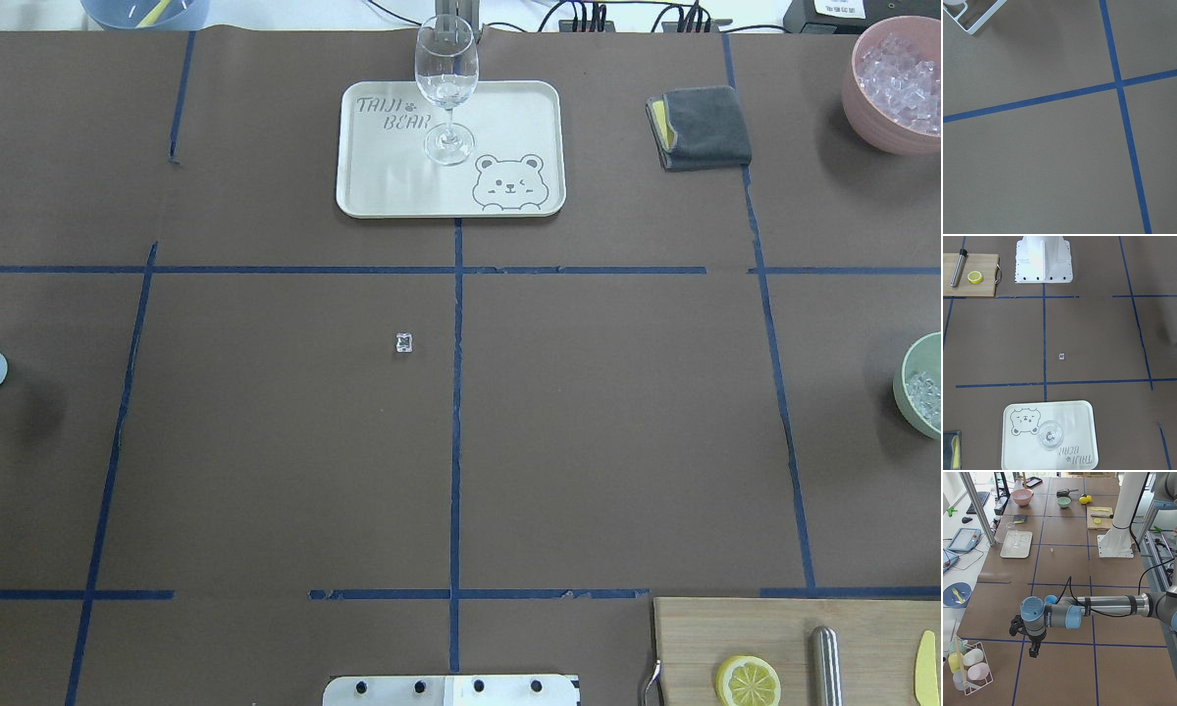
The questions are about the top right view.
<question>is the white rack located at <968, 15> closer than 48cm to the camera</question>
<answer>yes</answer>
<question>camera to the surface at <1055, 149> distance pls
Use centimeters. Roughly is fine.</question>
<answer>about 34cm</answer>
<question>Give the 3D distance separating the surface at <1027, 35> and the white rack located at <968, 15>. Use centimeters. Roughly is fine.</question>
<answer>about 10cm</answer>
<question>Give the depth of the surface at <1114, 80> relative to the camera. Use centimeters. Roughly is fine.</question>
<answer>about 33cm</answer>
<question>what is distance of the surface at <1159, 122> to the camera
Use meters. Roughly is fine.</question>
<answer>about 0.33m</answer>
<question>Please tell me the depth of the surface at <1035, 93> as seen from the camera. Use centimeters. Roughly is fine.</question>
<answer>about 35cm</answer>
